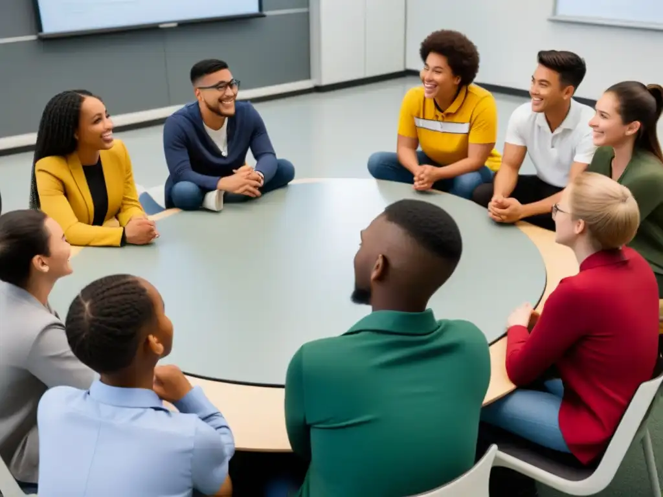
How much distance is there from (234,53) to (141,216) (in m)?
4.58

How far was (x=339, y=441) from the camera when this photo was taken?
4.02 ft

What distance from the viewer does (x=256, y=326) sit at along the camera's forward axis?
188 cm

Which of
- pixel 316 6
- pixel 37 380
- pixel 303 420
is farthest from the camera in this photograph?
pixel 316 6

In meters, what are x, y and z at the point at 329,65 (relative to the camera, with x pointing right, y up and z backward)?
(-0.02, 2.02, -7.36)

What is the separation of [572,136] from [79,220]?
2.08 meters

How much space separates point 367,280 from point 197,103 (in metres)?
2.01

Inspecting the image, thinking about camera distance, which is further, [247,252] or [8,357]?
[247,252]

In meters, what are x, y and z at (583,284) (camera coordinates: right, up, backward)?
(0.59, -0.08, -1.58)

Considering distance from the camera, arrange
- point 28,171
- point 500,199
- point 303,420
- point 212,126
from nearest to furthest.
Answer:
1. point 303,420
2. point 500,199
3. point 212,126
4. point 28,171

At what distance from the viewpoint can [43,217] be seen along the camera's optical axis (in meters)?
1.71

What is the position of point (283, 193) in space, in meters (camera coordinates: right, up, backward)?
(-0.21, 0.24, -2.96)

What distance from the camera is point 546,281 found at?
7.11 feet

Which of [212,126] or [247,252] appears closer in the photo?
[247,252]

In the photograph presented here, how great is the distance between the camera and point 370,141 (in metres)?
5.80

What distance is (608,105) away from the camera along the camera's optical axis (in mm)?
2432

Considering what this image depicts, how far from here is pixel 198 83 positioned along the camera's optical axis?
3043 mm

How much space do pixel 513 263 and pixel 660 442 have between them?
804 millimetres

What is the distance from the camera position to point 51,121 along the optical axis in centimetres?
250

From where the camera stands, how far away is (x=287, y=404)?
4.37 ft

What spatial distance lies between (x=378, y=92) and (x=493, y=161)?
165 inches

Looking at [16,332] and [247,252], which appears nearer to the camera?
[16,332]

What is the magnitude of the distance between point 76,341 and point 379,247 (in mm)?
607
